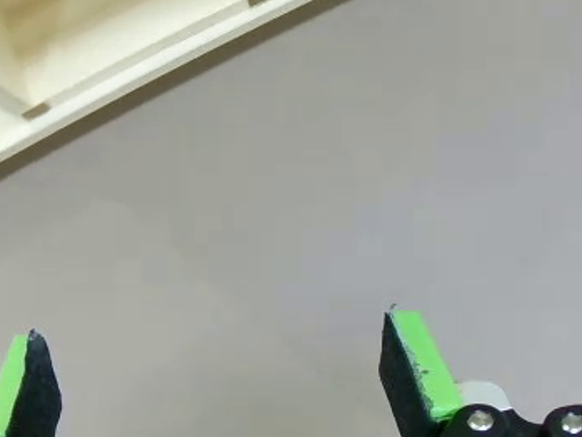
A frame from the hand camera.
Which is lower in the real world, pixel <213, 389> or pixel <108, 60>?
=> The one that's lower is pixel <213, 389>.
